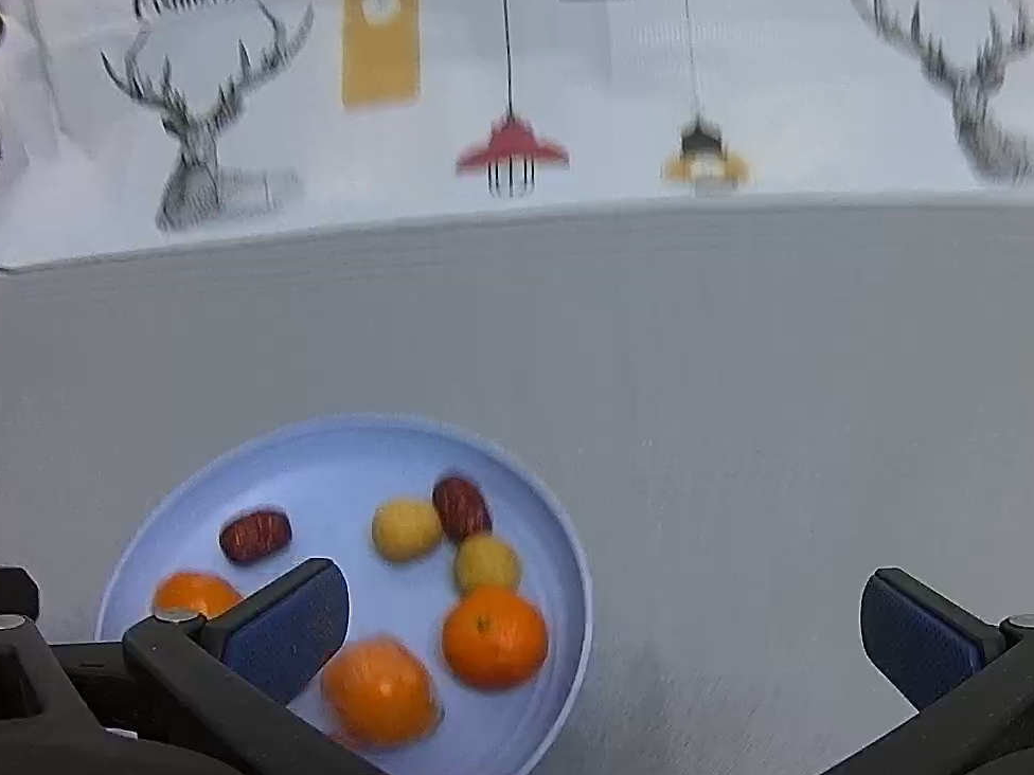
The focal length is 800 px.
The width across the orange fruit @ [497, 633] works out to 0.037 m.
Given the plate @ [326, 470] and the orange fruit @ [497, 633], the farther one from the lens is the plate.
